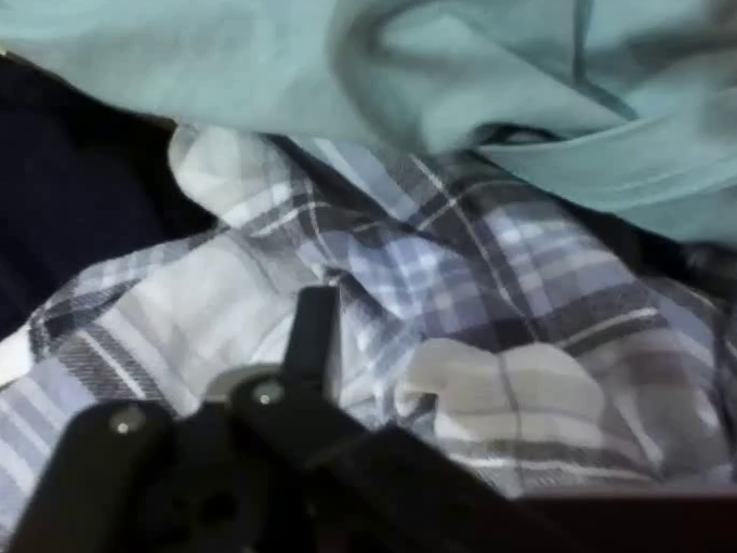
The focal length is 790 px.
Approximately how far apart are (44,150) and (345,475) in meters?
0.199

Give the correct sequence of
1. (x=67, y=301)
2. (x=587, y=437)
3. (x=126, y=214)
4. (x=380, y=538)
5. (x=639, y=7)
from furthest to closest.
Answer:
(x=126, y=214)
(x=67, y=301)
(x=639, y=7)
(x=587, y=437)
(x=380, y=538)

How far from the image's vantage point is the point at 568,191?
0.723ft

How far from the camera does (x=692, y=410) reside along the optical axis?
183mm

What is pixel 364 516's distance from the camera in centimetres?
8.9

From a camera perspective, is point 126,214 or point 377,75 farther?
point 126,214

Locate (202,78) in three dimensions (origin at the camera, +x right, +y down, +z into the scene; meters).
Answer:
(-0.046, -0.056, 0.223)

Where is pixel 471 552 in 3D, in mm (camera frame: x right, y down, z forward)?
(10, 27, 79)

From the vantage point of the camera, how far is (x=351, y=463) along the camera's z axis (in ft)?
0.310

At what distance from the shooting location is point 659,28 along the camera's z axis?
202 mm

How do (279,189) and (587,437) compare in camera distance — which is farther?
(279,189)

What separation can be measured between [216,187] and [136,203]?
30 millimetres

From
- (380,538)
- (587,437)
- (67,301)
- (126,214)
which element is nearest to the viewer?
(380,538)

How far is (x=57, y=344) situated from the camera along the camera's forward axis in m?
0.203

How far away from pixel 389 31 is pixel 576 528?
5.86 inches

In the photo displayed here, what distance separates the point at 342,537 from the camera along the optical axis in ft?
0.319

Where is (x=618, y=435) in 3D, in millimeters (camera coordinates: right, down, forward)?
(55, 35, 174)

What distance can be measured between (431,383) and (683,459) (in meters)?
0.060

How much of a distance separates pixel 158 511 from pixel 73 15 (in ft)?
0.533

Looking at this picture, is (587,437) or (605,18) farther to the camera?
(605,18)

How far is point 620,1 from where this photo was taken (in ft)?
0.672

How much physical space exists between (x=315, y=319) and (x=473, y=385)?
5.5cm

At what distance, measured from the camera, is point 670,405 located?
18.4 centimetres
